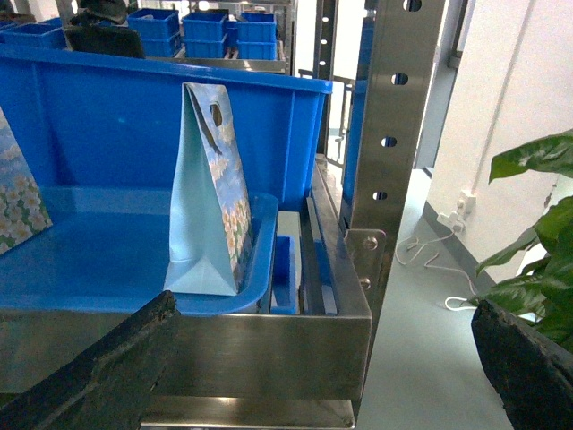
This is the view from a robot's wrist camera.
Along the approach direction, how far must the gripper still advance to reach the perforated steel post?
around 21.7 cm
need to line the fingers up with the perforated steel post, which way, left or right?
right
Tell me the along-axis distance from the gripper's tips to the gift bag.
around 16.0 cm
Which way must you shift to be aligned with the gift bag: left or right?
left
